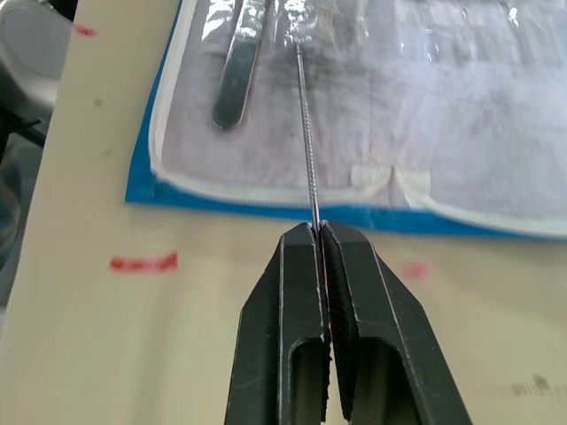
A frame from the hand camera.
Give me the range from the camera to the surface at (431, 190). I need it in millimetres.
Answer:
129 millimetres
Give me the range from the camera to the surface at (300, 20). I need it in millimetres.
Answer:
143 millimetres
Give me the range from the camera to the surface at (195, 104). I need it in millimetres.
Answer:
126 millimetres
